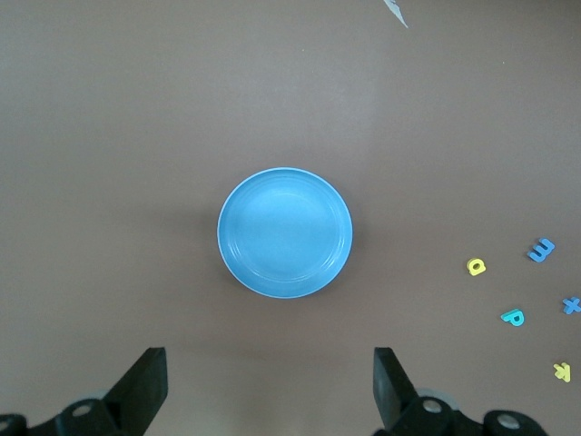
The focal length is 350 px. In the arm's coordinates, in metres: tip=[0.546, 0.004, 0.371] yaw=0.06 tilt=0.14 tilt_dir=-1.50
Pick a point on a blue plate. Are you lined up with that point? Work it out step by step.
Blue plate: at (285, 229)
Where the gripper would land: (285, 206)
Error right in the image ≈ -0.001 m
Error up in the image ≈ -0.034 m
Image right, in the arm's axes = (cos(yaw), sin(yaw)) = (cos(0.06), sin(0.06)) = (0.998, 0.060)
Image up, in the arm's axes = (-sin(yaw), cos(yaw)) = (-0.060, 0.998)
Move = error right × image right + error up × image up = -0.001 × (0.998, 0.060) + (-0.034) × (-0.060, 0.998) = (0.001, -0.034) m
Target = tip + move = (0.546, 0.004) + (0.001, -0.034) = (0.547, -0.030) m
Length of the move = √(0.001² + (-0.034)²) = 0.034 m
Lined up (within 0.02 m)? 0.034 ≥ 0.02, so no
